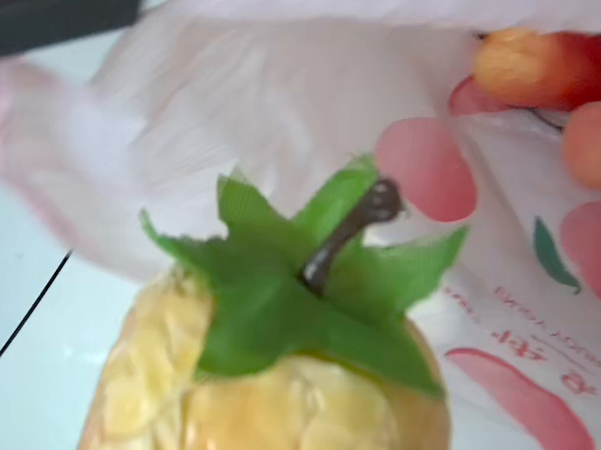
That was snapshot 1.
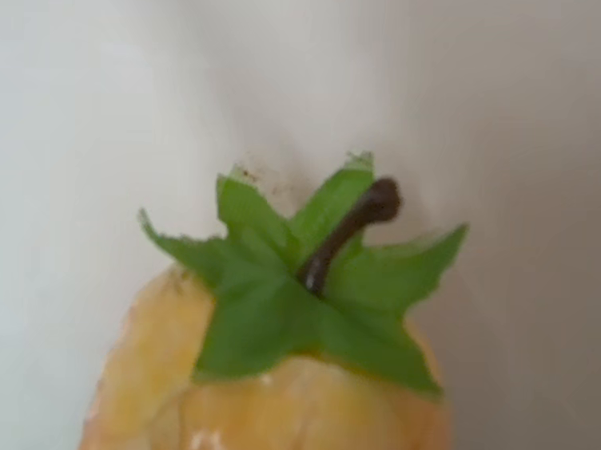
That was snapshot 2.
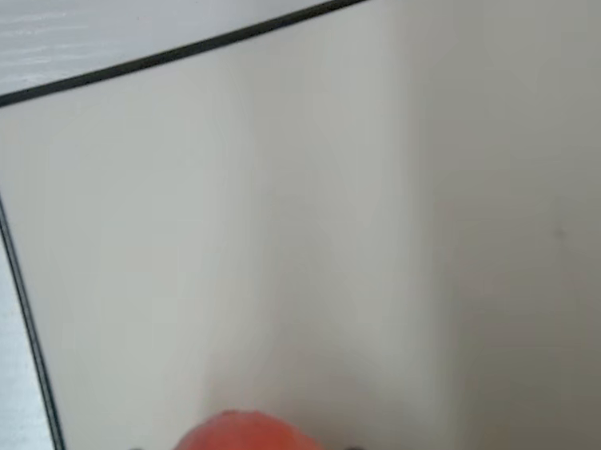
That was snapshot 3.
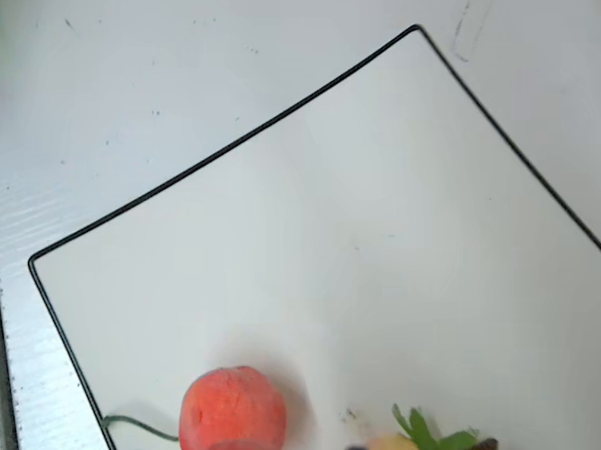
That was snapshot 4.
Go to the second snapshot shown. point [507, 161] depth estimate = 4.7 inches
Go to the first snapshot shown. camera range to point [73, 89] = 4.6 inches
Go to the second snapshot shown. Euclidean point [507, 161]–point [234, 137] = 2.3 inches
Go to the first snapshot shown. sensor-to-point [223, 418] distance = 2.5 inches
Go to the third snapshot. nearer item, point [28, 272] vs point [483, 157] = point [28, 272]
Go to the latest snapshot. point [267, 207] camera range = 10.0 inches
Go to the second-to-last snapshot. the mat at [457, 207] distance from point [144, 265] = 3.1 inches
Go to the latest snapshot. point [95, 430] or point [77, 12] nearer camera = point [95, 430]
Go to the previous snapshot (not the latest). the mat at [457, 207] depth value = 5.6 inches
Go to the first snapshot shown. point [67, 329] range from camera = 12.8 inches
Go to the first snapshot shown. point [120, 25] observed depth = 4.2 inches
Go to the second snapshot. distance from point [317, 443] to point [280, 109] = 2.6 inches
